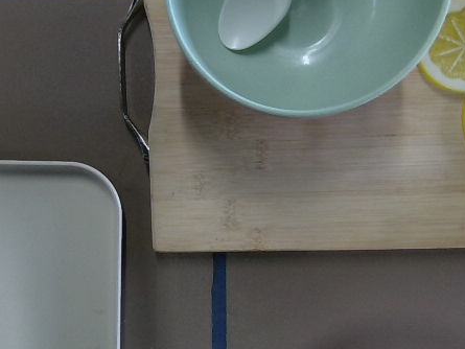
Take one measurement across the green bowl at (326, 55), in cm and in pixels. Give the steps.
True span ≈ 12.8 cm
Opposite edges: (172, 28), (440, 28)
Apparent span = 440 − 172 = 268 px
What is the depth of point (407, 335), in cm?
32.8
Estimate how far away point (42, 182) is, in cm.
33.2
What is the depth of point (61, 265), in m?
0.336
